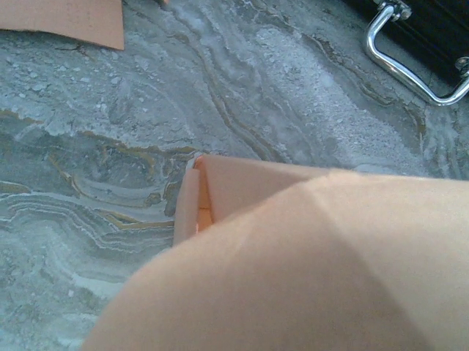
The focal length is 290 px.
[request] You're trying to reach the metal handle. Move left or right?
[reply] right
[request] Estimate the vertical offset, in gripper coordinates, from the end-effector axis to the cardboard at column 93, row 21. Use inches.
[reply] up by 3.2 in
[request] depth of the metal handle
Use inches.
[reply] around 9.6 in
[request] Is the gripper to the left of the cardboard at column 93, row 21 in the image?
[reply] no
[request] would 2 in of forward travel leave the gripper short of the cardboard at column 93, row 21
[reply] yes
